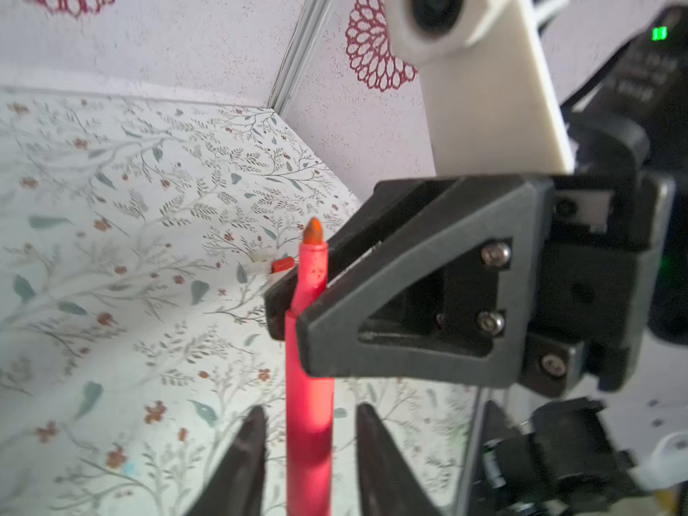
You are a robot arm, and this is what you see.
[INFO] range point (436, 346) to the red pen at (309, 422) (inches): 1.7
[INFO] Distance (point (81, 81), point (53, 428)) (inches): 18.9
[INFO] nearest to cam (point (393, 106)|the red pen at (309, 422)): red pen at (309, 422)
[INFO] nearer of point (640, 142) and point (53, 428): point (640, 142)
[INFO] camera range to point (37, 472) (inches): 6.8
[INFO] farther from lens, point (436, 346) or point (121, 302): point (121, 302)
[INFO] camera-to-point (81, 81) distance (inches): 16.1
